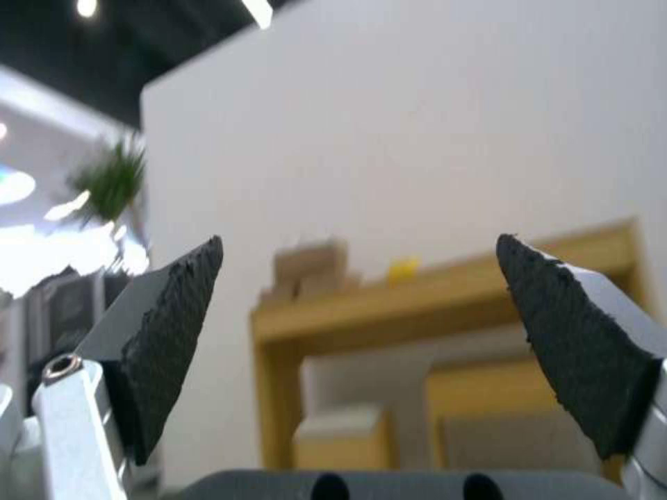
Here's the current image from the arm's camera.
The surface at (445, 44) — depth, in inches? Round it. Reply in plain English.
The surface at (445, 44) sits about 42 inches away.
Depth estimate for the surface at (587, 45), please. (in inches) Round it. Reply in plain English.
38 inches, roughly.
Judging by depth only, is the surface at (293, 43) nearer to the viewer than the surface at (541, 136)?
no
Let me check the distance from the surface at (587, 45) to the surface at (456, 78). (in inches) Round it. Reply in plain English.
About 14 inches.
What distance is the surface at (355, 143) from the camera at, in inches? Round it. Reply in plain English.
Close to 46 inches.
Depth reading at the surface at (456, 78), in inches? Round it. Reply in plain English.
42 inches from the camera.
